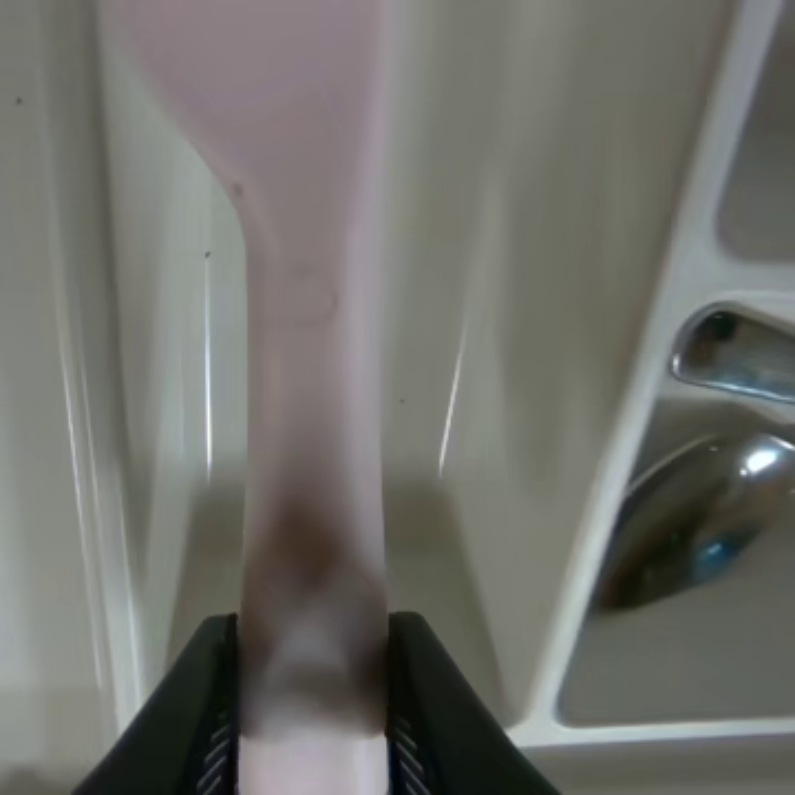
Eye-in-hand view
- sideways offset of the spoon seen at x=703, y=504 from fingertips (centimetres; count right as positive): 9.2
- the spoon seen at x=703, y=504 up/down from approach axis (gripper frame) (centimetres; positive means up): -2.5
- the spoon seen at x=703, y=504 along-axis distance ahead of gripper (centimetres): 7.1
